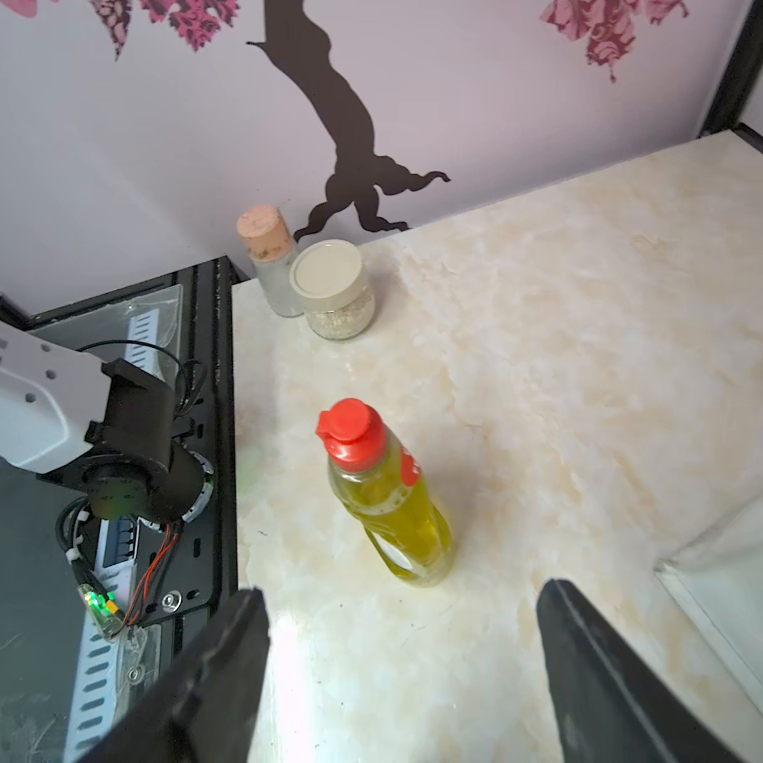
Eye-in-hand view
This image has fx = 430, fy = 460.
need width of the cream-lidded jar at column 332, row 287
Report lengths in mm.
Roughly 72 millimetres
